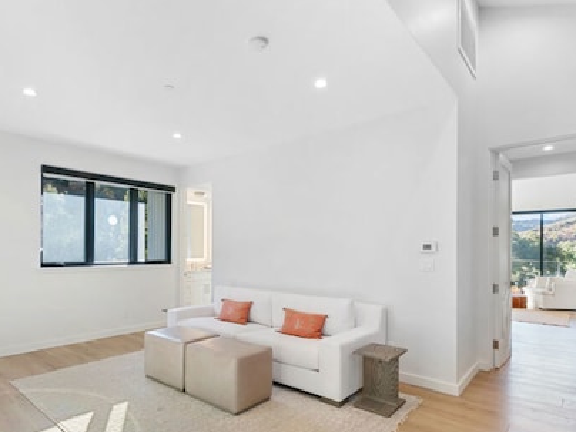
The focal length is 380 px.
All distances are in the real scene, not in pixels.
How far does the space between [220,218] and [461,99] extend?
3.22m

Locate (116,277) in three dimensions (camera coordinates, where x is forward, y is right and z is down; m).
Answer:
(5.08, -2.46, 0.88)

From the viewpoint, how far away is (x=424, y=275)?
12.1 feet

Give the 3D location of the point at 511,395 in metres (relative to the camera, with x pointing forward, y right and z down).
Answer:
(3.50, 1.92, 1.58)

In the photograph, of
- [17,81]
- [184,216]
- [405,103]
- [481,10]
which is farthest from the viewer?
[184,216]

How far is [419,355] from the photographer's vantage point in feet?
11.9

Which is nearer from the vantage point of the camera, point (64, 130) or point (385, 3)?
point (385, 3)

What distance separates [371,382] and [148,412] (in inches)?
71.7

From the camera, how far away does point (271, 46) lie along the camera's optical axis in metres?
2.63

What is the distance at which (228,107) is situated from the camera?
364 centimetres

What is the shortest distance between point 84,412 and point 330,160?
3.38m

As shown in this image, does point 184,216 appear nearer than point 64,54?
No

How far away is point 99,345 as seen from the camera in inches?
174

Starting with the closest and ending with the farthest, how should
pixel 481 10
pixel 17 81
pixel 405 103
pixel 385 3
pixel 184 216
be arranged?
pixel 385 3
pixel 17 81
pixel 405 103
pixel 481 10
pixel 184 216

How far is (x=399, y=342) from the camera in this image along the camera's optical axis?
147 inches

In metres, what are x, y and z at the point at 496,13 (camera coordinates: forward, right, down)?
(4.43, 2.10, -2.06)

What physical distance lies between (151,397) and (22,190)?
2985 mm

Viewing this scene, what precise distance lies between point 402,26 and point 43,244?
4.48m

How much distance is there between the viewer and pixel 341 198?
4.24m

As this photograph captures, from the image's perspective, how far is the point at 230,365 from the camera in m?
2.78

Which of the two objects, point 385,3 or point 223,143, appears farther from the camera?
point 223,143

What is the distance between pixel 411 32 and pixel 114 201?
14.2 ft

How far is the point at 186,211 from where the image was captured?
6.06 metres
